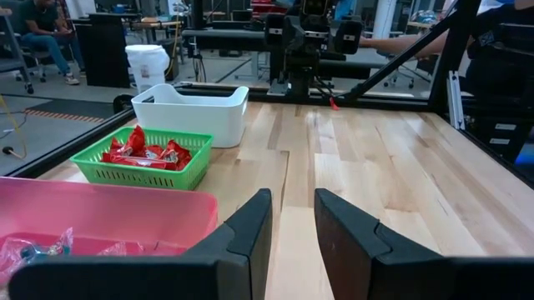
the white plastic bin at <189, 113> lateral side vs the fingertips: left
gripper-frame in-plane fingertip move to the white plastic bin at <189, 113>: left: 5.7 in / down: 1.5 in
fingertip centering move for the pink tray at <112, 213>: left: 6.6 in / down: 3.7 in
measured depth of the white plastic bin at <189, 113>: 17.8 in
